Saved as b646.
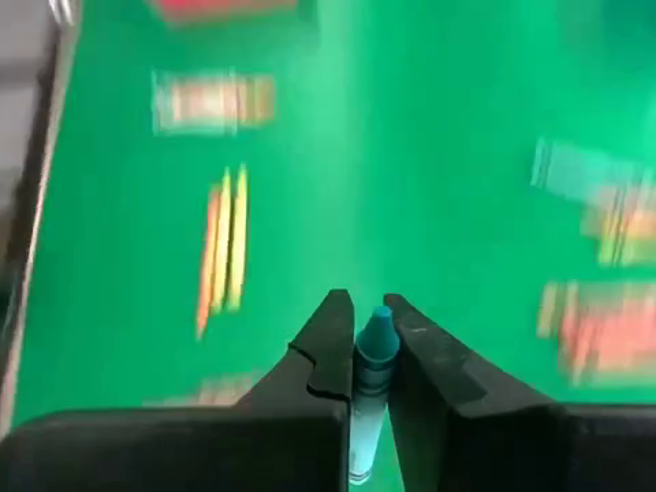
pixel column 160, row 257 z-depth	0.340 meters
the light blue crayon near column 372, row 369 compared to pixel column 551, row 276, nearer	the light blue crayon near column 372, row 369
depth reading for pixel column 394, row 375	0.086 meters
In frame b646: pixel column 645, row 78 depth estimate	0.331 meters
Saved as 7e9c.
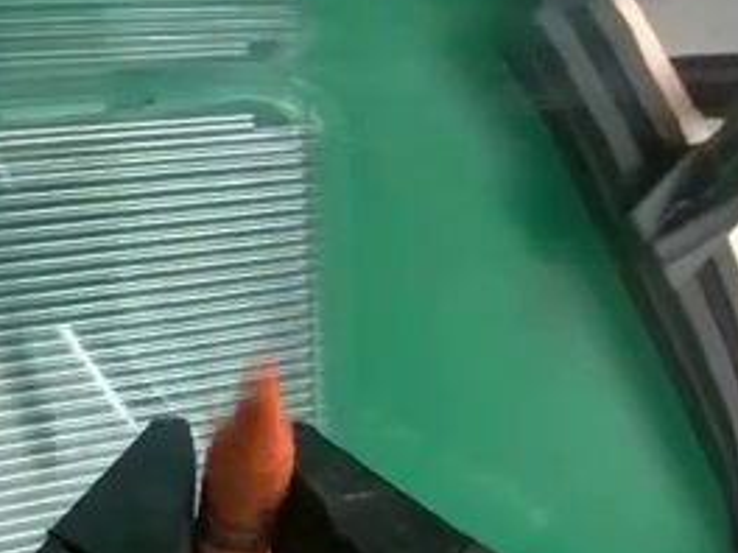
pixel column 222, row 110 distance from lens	0.192 meters
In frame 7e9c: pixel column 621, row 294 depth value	0.257 meters
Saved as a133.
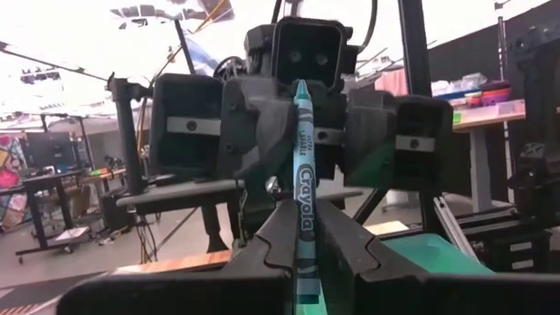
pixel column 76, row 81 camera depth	4.077 meters
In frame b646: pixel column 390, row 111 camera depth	0.355 meters
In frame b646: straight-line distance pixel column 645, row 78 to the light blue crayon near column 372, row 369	0.372 meters
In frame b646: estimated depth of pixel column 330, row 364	0.070 meters
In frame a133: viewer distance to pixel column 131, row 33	3.561 meters
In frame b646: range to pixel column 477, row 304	0.294 meters
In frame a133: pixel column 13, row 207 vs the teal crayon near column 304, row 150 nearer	the teal crayon near column 304, row 150
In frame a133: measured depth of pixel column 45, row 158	3.421 meters
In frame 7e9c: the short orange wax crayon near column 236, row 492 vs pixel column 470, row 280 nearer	the short orange wax crayon near column 236, row 492
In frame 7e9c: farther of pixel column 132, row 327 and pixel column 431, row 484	pixel column 431, row 484
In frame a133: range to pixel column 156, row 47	3.648 meters
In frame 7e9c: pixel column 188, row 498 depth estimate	0.082 meters
